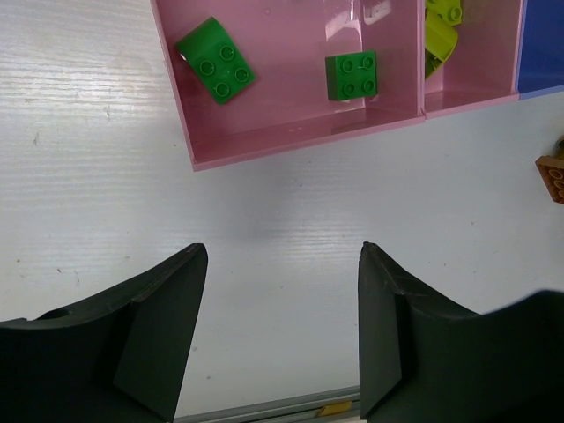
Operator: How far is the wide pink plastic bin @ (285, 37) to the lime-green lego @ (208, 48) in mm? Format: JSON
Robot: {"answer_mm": 61}
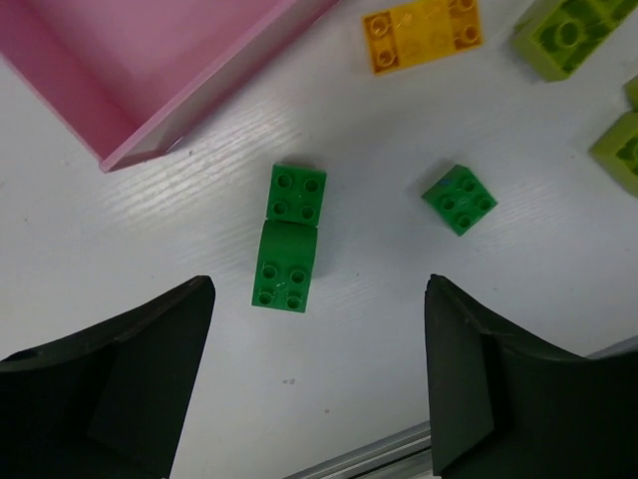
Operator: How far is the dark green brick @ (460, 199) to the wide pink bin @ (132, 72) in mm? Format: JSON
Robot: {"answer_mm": 210}
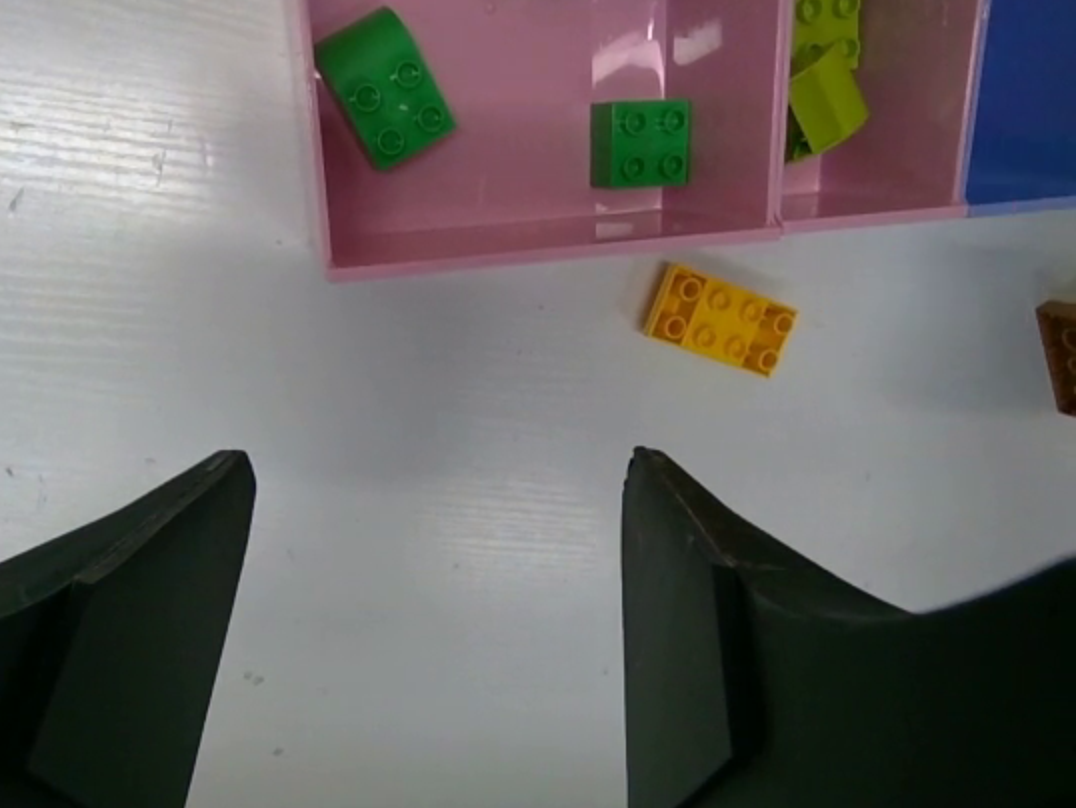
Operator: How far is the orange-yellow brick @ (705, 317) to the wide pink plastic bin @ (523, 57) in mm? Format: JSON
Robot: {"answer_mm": 126}
